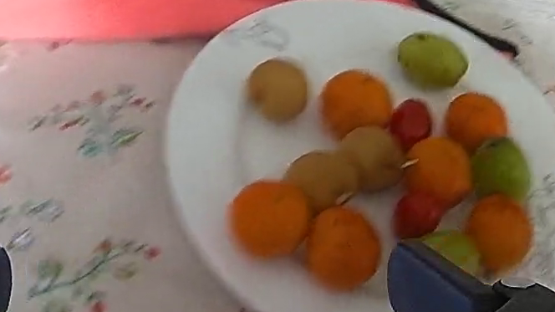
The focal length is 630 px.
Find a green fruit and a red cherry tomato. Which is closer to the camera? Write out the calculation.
Green fruit: pixel (434, 61), depth ≈ 29.9 cm
Red cherry tomato: pixel (420, 212), depth ≈ 23.7 cm
Depths: 23.7 < 29.9
Closer: red cherry tomato
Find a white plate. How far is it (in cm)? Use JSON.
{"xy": [221, 145], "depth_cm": 27.1}
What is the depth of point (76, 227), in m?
0.250
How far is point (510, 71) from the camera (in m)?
0.312
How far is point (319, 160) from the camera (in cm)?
24.9
